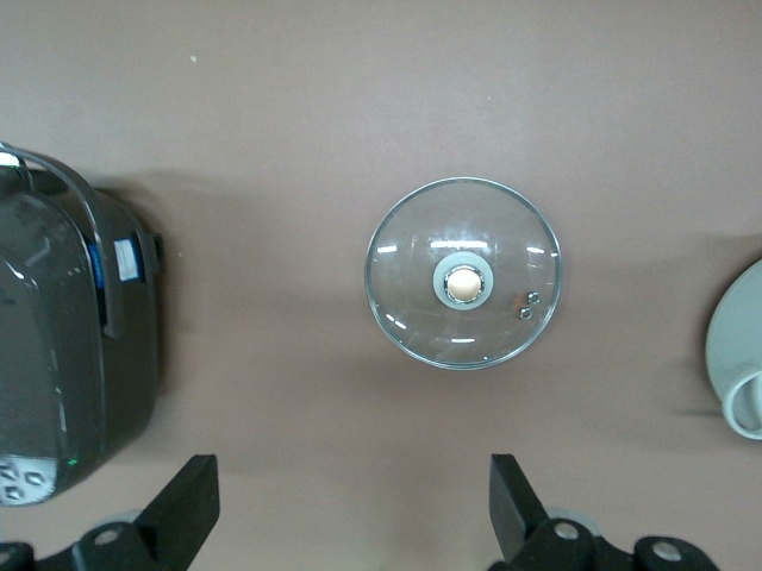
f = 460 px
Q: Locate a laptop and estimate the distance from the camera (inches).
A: not in frame
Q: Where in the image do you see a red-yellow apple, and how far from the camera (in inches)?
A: not in this picture
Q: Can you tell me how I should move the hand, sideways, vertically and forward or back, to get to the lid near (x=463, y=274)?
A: 4.0 inches right, 1.9 inches up and 15.1 inches forward
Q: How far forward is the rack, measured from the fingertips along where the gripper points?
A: not visible
